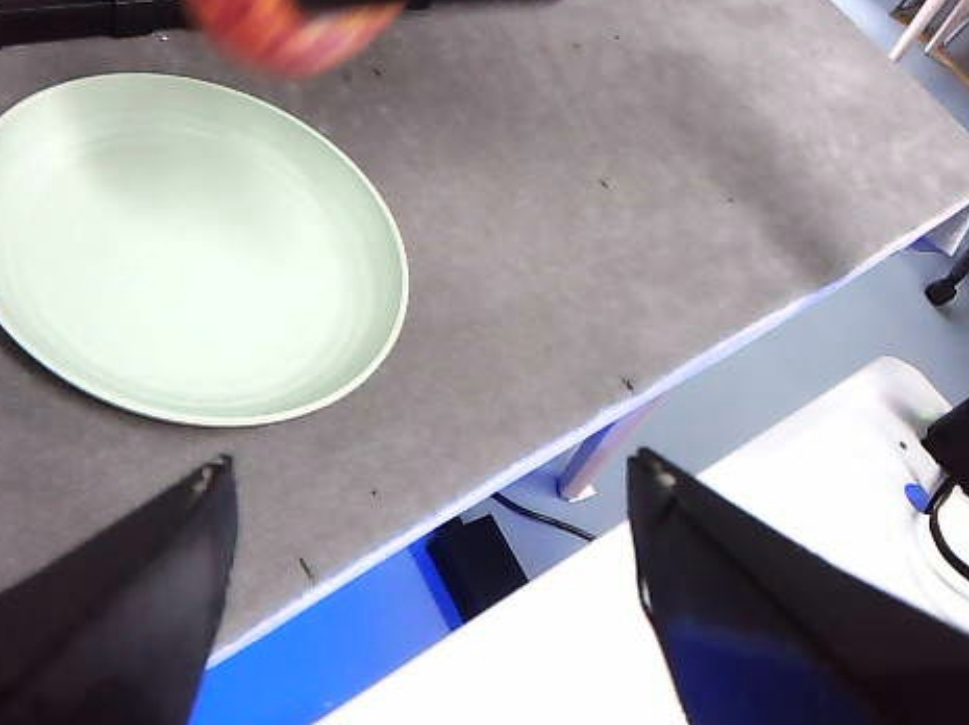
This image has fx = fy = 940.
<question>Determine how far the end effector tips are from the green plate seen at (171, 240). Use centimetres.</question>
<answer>33.4cm</answer>
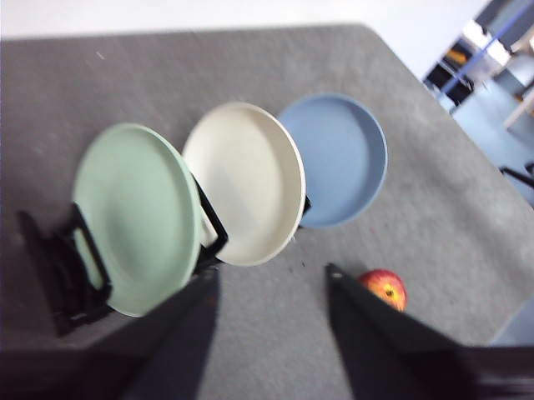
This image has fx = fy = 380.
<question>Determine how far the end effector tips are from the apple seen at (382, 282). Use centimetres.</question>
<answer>42.7cm</answer>
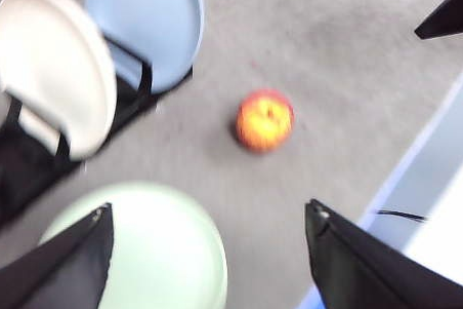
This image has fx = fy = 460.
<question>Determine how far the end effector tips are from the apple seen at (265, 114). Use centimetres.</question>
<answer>43.1cm</answer>
